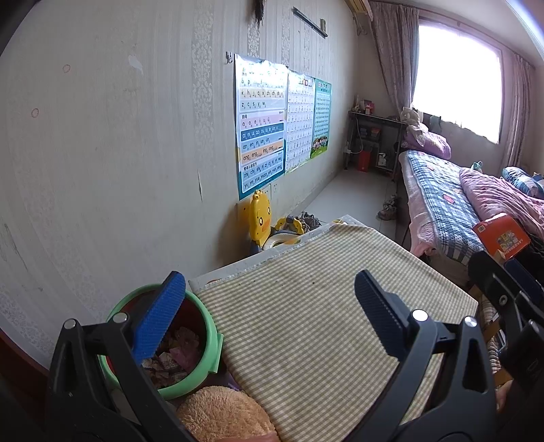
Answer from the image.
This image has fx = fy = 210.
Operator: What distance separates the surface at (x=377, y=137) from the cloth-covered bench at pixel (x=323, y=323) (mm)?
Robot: roughly 2565 millimetres
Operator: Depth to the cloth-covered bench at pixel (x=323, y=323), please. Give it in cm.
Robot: Roughly 34.7 centimetres.
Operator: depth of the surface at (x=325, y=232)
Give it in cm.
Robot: It's roughly 59.0 centimetres from the lens.
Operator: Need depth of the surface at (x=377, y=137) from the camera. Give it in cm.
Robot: 226.0 centimetres.
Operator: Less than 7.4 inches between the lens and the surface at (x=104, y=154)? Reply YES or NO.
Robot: NO
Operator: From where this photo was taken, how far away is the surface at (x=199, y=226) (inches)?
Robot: It's about 27.6 inches away.
